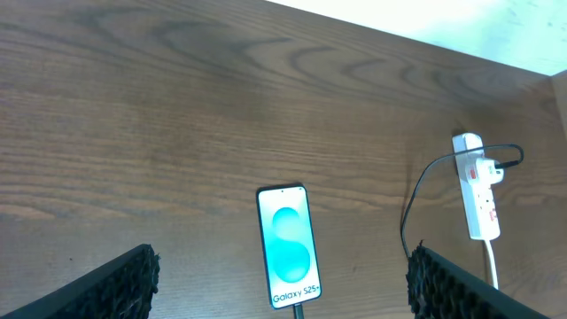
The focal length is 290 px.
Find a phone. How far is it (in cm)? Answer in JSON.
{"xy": [288, 239], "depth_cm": 40.0}
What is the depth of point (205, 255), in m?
0.362
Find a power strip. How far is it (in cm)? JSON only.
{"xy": [483, 225], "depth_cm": 53.1}
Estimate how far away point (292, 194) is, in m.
0.416
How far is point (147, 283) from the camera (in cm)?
9.0
